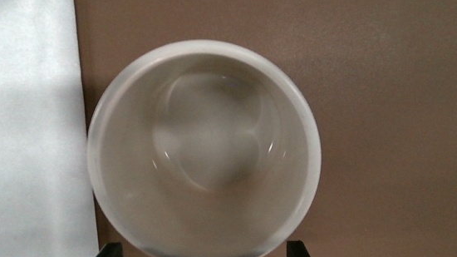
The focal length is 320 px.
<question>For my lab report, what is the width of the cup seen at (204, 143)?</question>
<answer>about 9.4 centimetres</answer>
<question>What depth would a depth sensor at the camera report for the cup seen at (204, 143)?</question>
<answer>about 21.1 centimetres</answer>
